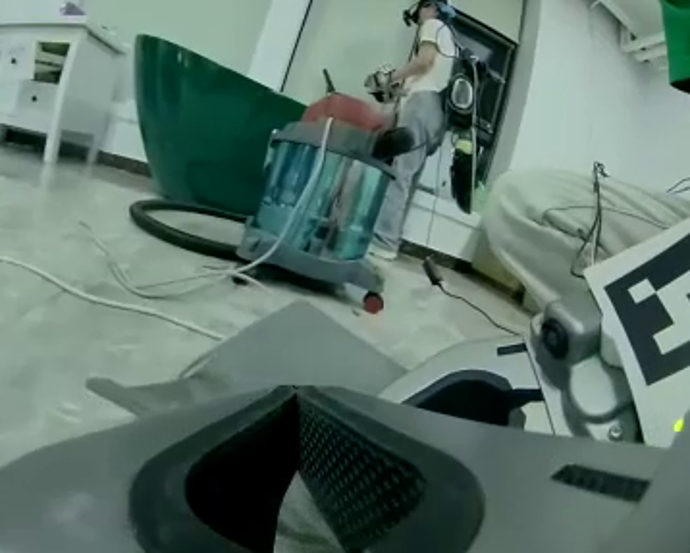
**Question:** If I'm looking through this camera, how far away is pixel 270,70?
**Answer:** 145 cm

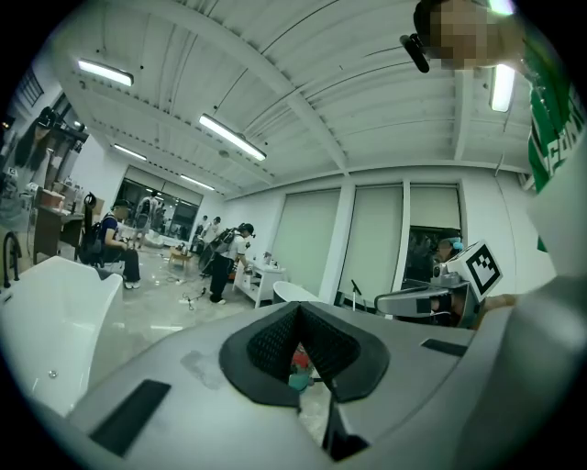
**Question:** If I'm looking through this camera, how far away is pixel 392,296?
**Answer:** 17 cm

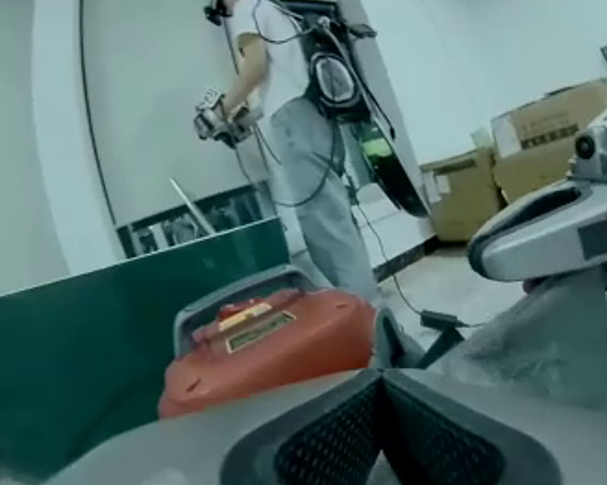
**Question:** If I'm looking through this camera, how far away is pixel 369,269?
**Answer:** 98 cm

